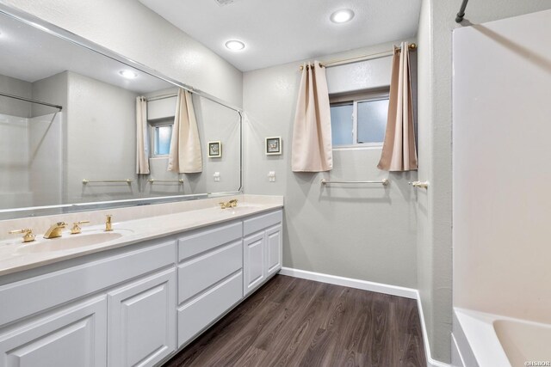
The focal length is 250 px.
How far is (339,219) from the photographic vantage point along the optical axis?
2578 mm

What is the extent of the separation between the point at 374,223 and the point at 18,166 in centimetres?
263

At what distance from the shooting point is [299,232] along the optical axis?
109 inches

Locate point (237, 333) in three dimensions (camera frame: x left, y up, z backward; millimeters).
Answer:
(277, -1084, -1787)

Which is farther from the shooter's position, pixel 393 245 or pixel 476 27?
pixel 393 245

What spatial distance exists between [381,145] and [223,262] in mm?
1818

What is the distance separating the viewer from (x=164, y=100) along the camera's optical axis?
6.90 ft

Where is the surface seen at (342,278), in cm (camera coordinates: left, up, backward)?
(-70, -99, -258)

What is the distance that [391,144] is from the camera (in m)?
2.32

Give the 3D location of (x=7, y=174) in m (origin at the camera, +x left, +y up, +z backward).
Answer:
(1.34, 0.05, -1.23)

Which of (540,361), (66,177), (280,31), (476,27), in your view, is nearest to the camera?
(540,361)

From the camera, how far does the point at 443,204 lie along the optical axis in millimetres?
1284

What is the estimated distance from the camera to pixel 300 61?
274 centimetres

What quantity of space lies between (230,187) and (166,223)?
1.25 metres

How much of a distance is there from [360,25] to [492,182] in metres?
1.69

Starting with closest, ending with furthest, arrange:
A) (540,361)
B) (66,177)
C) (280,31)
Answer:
(540,361) < (66,177) < (280,31)

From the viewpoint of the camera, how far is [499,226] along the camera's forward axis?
1165 mm

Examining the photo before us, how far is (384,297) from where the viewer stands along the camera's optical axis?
7.66ft

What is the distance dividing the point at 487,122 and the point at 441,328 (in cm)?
108

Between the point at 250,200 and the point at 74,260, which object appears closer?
the point at 74,260

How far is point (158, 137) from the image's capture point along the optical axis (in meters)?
2.08

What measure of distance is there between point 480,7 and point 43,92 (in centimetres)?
233

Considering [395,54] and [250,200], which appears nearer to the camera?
[395,54]
